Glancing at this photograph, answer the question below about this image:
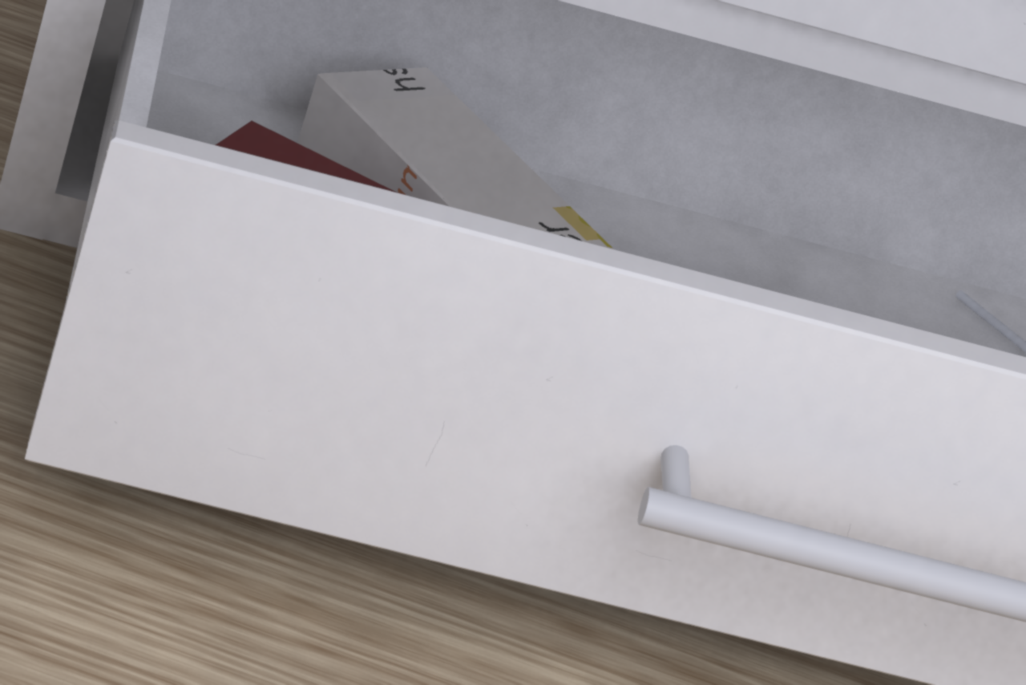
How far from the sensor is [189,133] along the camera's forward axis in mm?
1277

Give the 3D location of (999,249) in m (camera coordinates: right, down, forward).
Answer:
(0.171, -0.033, 1.343)

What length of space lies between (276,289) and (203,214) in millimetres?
30

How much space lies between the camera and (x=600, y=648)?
44.35 inches

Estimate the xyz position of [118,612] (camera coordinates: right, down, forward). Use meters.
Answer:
(-0.111, 0.076, 1.072)

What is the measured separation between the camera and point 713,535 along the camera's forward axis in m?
1.057

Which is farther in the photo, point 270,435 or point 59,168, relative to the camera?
point 59,168

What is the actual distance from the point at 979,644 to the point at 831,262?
0.805 ft

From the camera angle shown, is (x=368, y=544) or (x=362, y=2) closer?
(x=368, y=544)

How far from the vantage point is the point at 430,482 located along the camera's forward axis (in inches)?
42.95

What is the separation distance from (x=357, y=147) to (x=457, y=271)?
198mm

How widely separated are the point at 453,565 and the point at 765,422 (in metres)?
0.102

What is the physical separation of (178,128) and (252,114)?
1.33 inches

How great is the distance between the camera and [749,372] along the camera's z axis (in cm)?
107.2

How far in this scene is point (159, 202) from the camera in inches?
41.16

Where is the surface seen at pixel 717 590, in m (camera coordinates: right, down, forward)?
(0.060, 0.072, 1.109)

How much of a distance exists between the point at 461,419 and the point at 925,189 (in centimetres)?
30.6

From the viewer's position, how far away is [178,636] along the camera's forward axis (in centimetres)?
107.1

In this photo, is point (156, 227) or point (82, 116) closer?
point (156, 227)

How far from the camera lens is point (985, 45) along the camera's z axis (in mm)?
1182

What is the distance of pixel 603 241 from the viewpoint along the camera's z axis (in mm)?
1217
